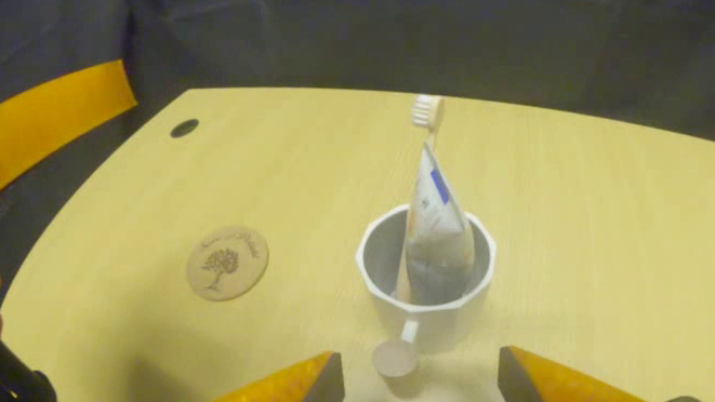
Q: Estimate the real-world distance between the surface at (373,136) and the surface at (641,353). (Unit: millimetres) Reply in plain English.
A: They're about 392 mm apart.
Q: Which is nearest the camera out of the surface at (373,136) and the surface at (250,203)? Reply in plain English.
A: The nearer one is the surface at (250,203).
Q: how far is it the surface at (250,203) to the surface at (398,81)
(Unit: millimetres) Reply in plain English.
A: approx 364 mm
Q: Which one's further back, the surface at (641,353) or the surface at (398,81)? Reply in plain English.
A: The more distant is the surface at (398,81).
